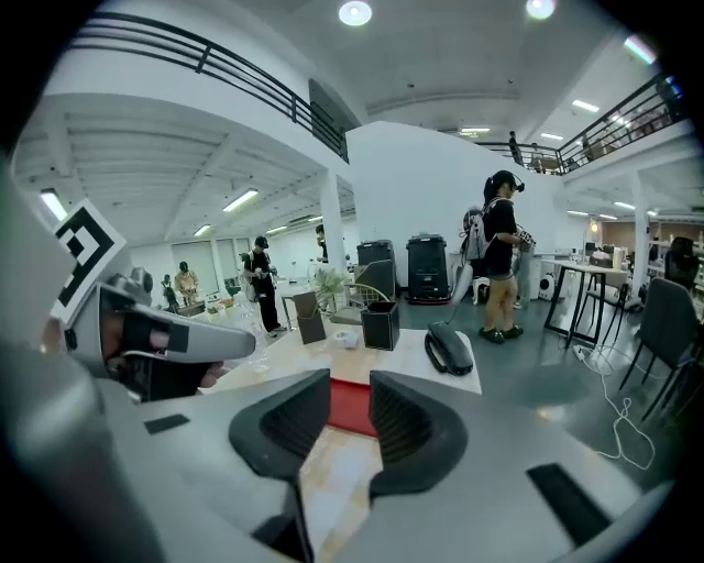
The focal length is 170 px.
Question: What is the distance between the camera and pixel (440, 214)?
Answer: 2.570 m

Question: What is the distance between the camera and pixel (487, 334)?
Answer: 1.339 m

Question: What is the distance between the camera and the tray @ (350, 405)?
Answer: 0.279 m

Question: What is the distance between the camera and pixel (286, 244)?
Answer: 4.735 m

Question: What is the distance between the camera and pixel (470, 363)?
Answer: 0.290 m

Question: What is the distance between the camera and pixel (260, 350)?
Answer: 0.398 m

